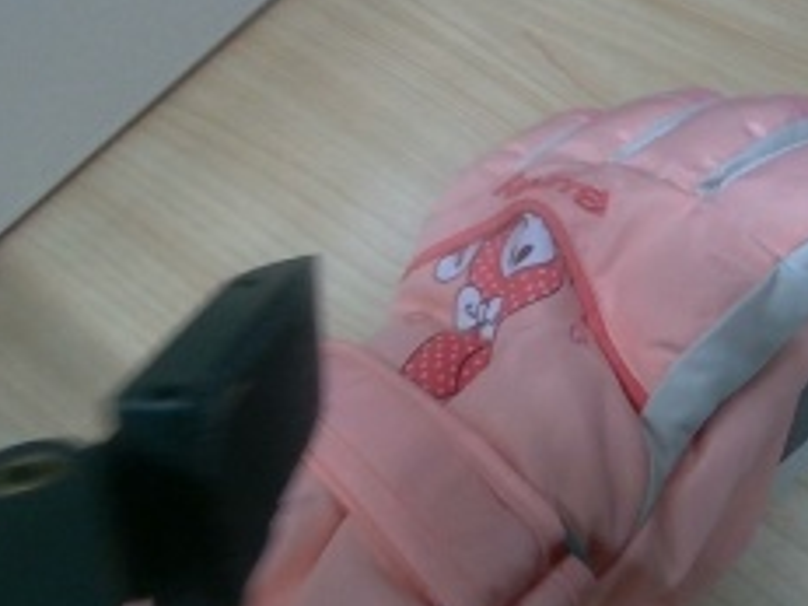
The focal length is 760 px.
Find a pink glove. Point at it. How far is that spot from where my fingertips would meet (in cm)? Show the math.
Where the fingertips would meet: pixel (559, 320), depth ≈ 11.2 cm
Pink glove: pixel (641, 243), depth ≈ 14.9 cm
Forward = object depth - fingertip depth = 14.9 - 11.2 = 3.7 cm
Right of the fingertips ≈ 1.9 cm
Down from the fingertips ≈ -1.3 cm
Distance = sqrt(forward^2 + right^2 + down^2) = sqrt(3.7^2 + 1.9^2 + (-1.3)^2) = 4.4 cm
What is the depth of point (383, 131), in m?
0.278
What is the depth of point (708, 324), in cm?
13.8
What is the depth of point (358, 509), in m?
0.124
